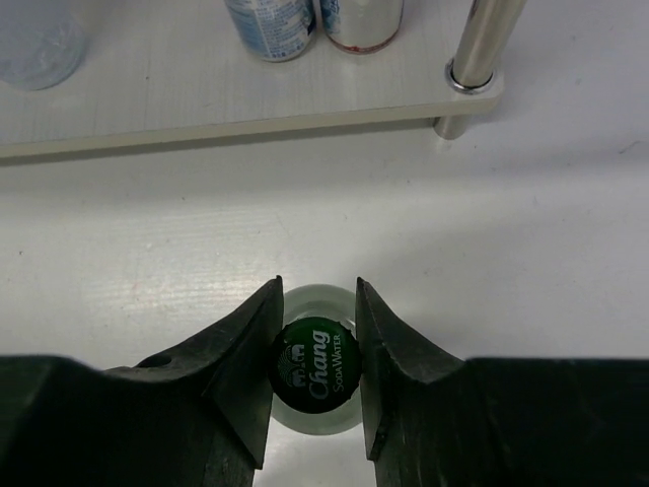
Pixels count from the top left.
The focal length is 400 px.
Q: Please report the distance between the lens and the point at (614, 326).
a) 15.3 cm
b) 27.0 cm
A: b) 27.0 cm
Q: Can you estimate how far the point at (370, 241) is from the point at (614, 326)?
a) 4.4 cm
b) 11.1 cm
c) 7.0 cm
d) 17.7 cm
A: d) 17.7 cm
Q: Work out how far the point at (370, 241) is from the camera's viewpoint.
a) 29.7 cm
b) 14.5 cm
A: a) 29.7 cm
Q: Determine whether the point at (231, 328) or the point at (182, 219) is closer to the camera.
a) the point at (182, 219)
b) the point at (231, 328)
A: b) the point at (231, 328)
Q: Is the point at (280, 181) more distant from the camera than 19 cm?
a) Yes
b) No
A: a) Yes
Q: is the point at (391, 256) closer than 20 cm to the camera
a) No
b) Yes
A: a) No
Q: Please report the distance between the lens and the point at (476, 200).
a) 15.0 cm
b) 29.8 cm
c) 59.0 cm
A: b) 29.8 cm
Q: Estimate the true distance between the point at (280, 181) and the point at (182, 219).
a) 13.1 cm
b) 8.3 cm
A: b) 8.3 cm
